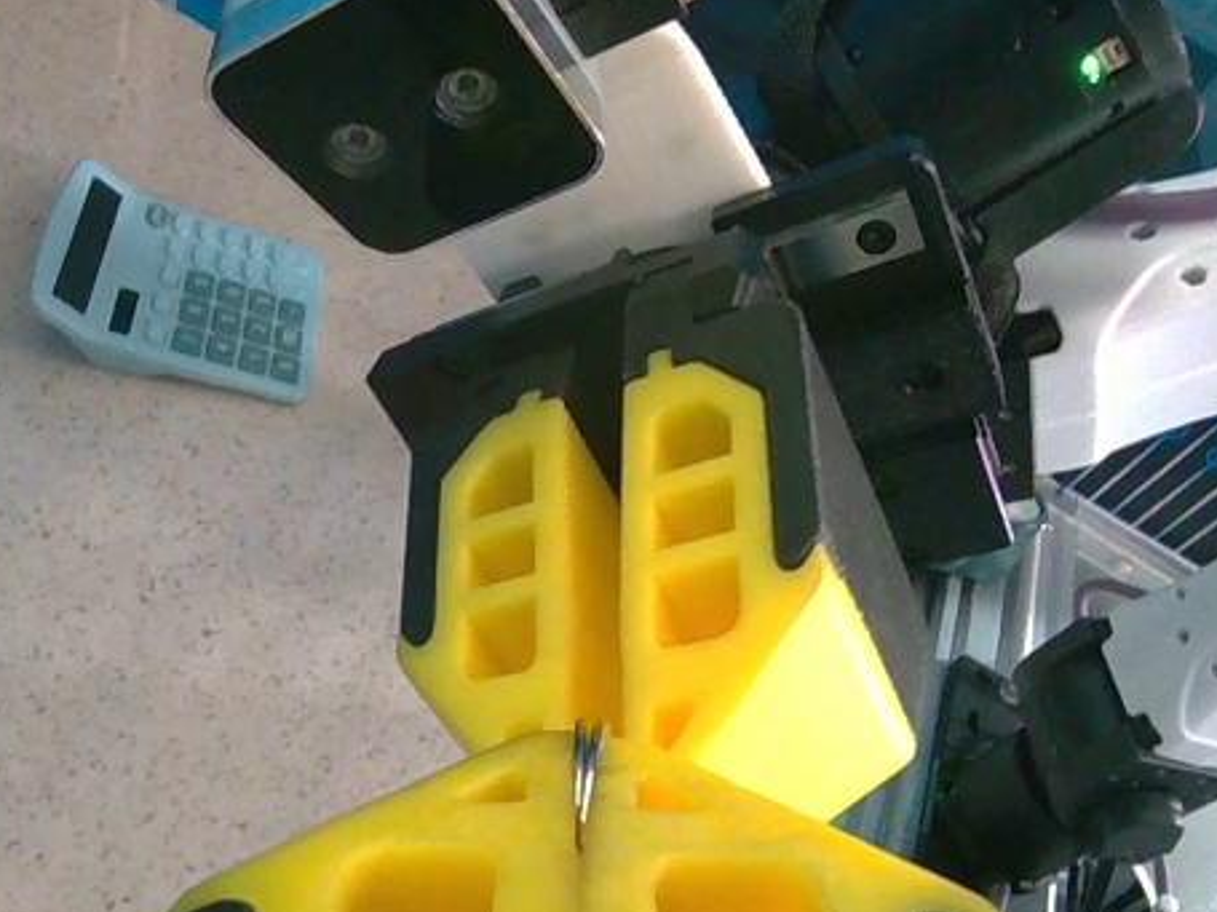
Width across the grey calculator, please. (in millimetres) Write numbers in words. one hundred forty-five millimetres
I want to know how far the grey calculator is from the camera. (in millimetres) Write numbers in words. five hundred forty-six millimetres
